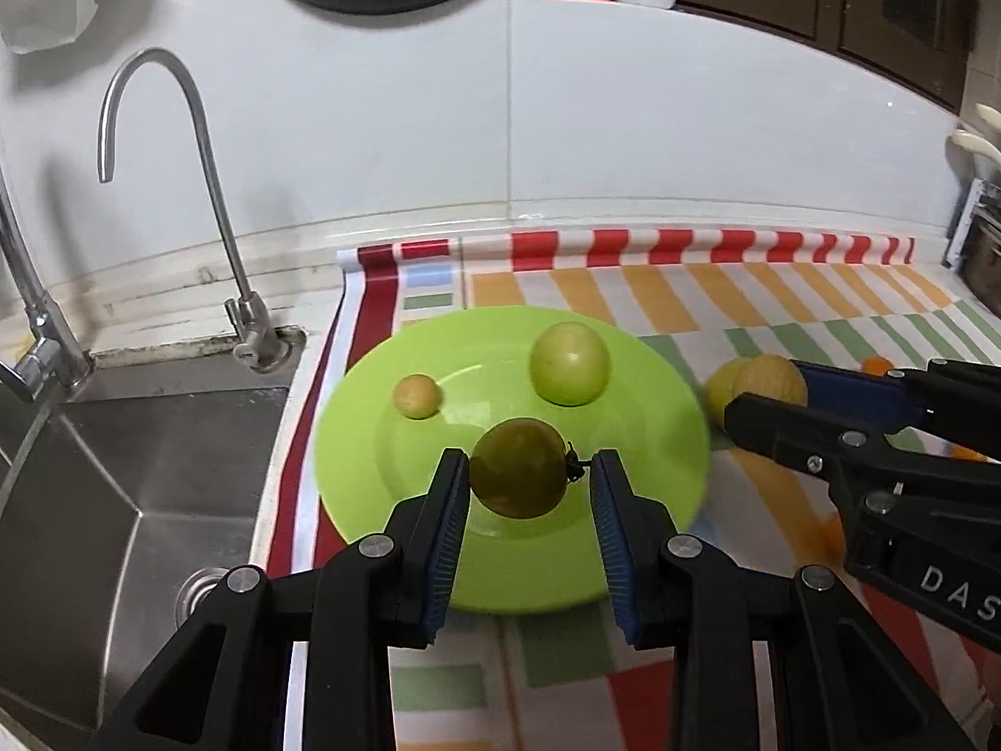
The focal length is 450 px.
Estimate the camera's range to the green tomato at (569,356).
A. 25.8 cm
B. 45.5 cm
A
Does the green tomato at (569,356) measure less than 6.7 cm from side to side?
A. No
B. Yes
B
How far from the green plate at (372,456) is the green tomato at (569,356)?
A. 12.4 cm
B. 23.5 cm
A
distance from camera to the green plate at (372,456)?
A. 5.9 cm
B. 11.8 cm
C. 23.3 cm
C
